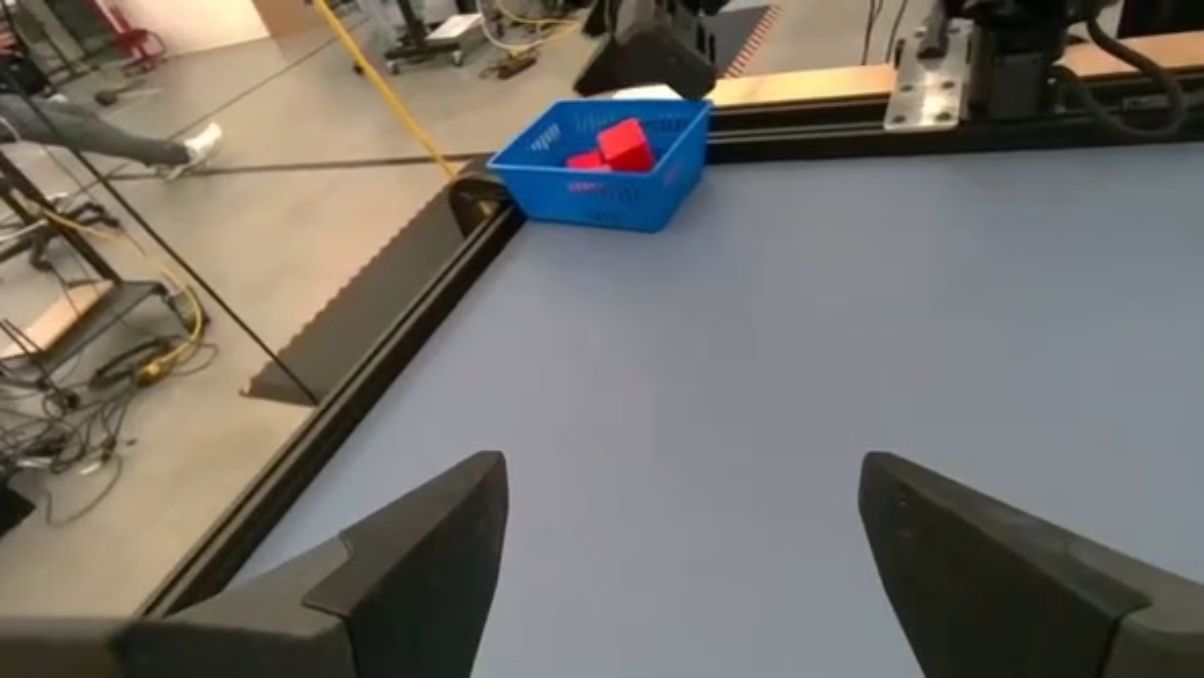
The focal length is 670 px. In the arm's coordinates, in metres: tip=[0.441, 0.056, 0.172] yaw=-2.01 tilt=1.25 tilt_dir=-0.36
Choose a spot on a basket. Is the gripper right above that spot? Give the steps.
Basket: pixel (627, 201)
Where the gripper would land: below the picture
Error right in the picture ~ -0.038 m
Error up in the picture ~ 0.387 m
Picture right, in the arm's axes = (cos(yaw), sin(yaw)) = (cos(-2.01), sin(-2.01)) = (-0.425, -0.905)
Picture up, in the arm's axes = (-sin(yaw), cos(yaw)) = (0.905, -0.425)
Move = error right * picture right + error up * picture up = -0.038 * (-0.425, -0.905) + 0.387 * (0.905, -0.425) = (0.366, -0.130) m
New position = tip + move = (0.441, 0.056) + (0.366, -0.130) = (0.807, -0.074) m
Length of the move = sqrt(0.366**2 + (-0.130)**2) = 0.388 m
Lined up (within 0.02 m)? 0.388 >= 0.02, so no
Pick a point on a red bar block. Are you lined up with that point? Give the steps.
Red bar block: pixel (623, 142)
Where the gripper would land: below the picture
Error right in the picture ~ -0.034 m
Error up in the picture ~ 0.422 m
Picture right, in the arm's axes = (cos(yaw), sin(yaw)) = (cos(-2.01), sin(-2.01)) = (-0.425, -0.905)
Picture up, in the arm's axes = (-sin(yaw), cos(yaw)) = (0.905, -0.425)
Move = error right * picture right + error up * picture up = -0.034 * (-0.425, -0.905) + 0.422 * (0.905, -0.425) = (0.396, -0.149) m
New position = tip + move = (0.441, 0.056) + (0.396, -0.149) = (0.837, -0.093) m
Length of the move = sqrt(0.396**2 + (-0.149)**2) = 0.423 m
Lined up (within 0.02 m)? 0.423 >= 0.02, so no
